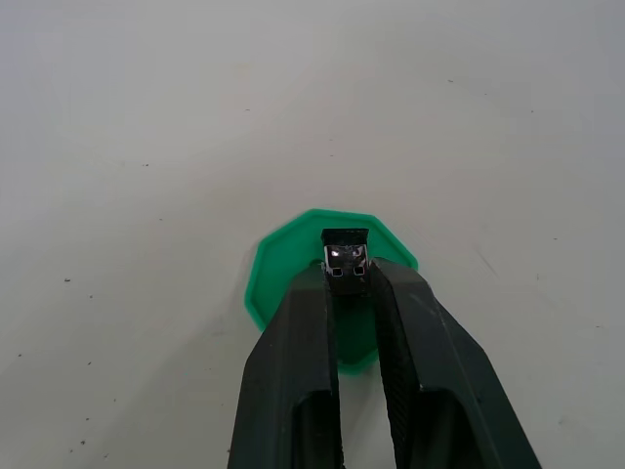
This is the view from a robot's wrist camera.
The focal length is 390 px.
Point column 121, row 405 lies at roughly 10.2 cm from the camera.
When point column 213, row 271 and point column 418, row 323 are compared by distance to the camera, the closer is point column 418, row 323.
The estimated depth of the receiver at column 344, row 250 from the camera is 11.0 cm.
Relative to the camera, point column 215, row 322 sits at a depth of 11.2 cm.
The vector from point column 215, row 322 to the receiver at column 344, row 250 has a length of 4.3 cm.
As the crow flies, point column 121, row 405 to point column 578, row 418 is 11.9 cm.
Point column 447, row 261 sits 11.8 cm from the camera.
